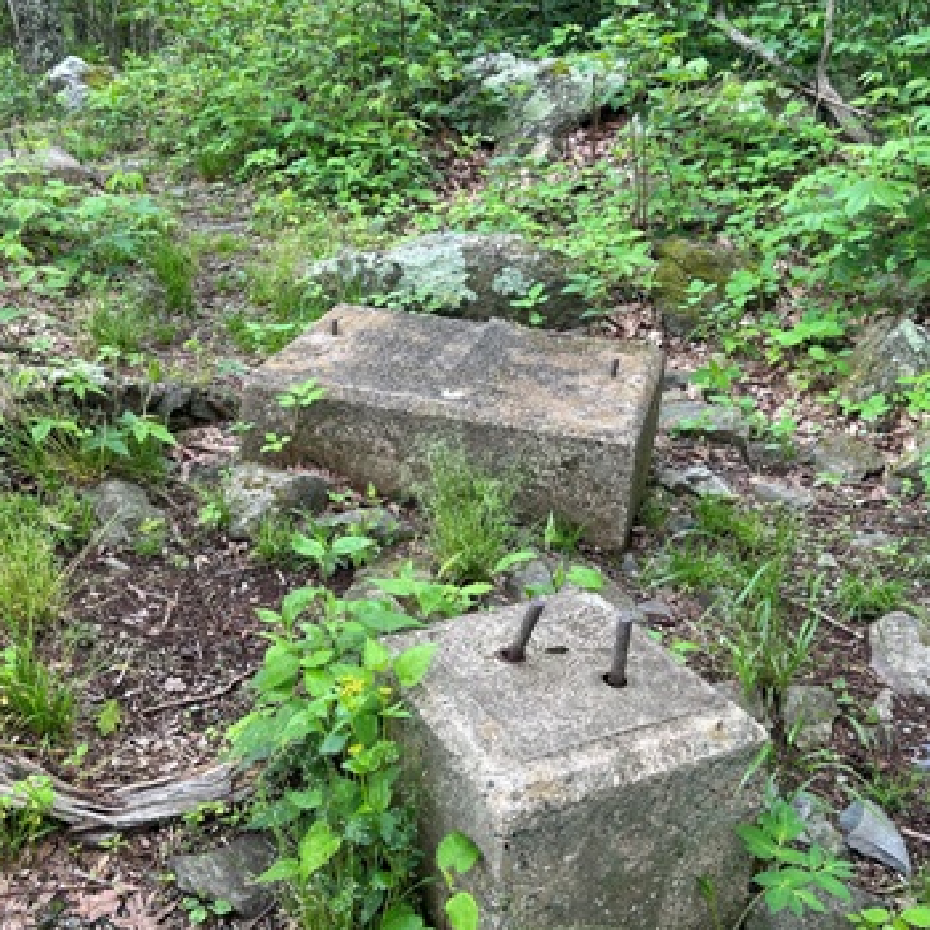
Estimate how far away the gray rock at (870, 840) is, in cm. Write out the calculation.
Edges: (844, 808), (910, 873)
True size ≈ 23.0 cm
Apparent size = √((910 - 844)² + (873 - 808)²) = 93 px
Focal length ≈ 1010 px
Depth = focal length · true size / apparent size = 1010 · 23.0 / 93 = 249.8 cm
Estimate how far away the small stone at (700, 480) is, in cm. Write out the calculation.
Edges: (654, 477), (729, 484)
True size ≈ 30.8 cm
Apparent size = √((729 - 654)² + (484 - 477)²) = 75 px
Depth = focal length · true size / apparent size = 1010 · 30.8 / 75 = 414.8 cm
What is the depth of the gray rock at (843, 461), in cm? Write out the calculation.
Edges: (812, 449), (884, 467)
True size ≈ 32.4 cm
Apparent size = √((884 - 812)² + (467 - 449)²) = 74 px
Depth = focal length · true size / apparent size = 1010 · 32.4 / 74 = 442.2 cm
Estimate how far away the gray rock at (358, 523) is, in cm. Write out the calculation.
Edges: (326, 513), (411, 536)
True size ≈ 31.4 cm
Apparent size = √((411 - 326)² + (536 - 513)²) = 88 px
Depth = focal length · true size / apparent size = 1010 · 31.4 / 88 = 360.4 cm
